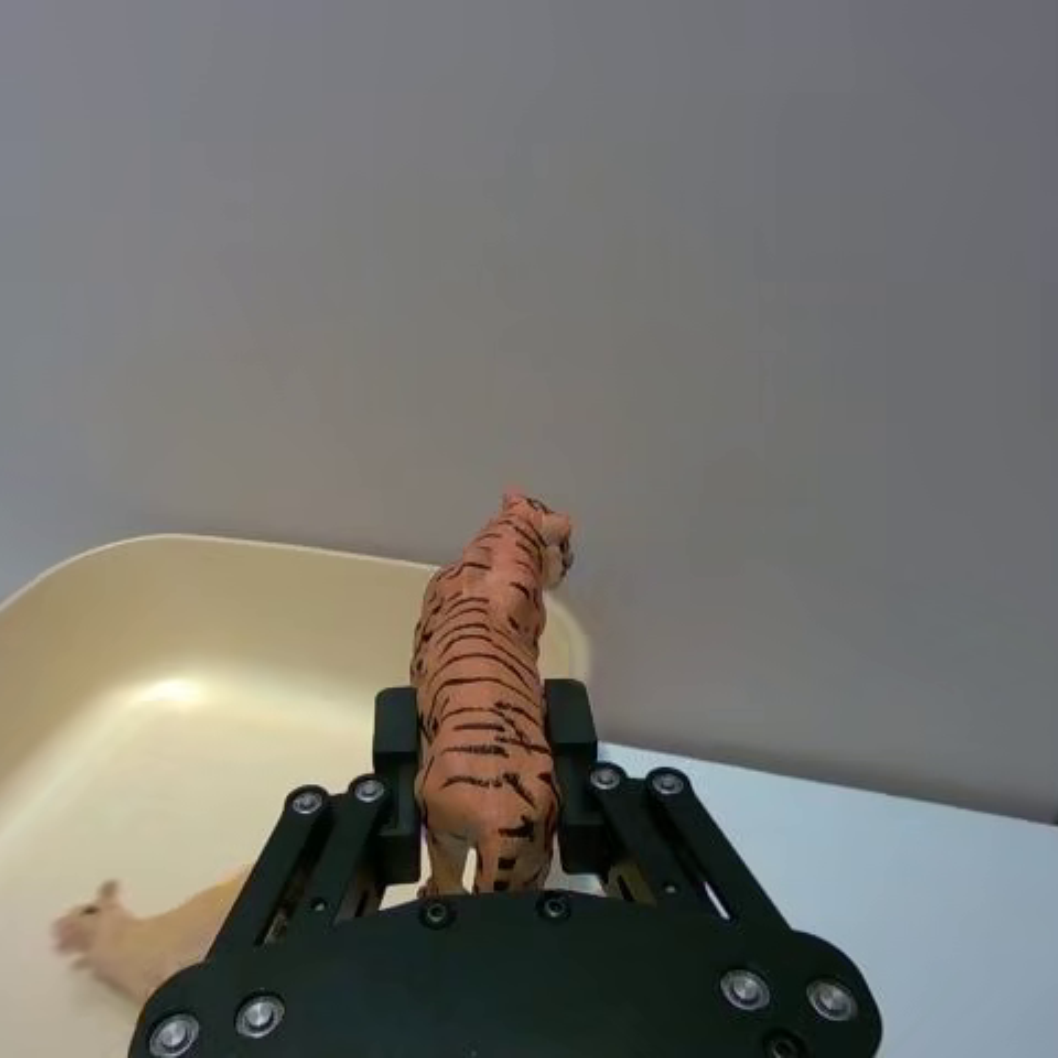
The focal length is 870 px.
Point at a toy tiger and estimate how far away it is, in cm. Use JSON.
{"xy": [486, 653], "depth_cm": 16.5}
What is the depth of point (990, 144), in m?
0.235
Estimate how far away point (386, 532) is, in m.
0.373
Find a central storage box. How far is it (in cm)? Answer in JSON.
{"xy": [91, 576], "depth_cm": 39.3}
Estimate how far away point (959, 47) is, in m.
0.226
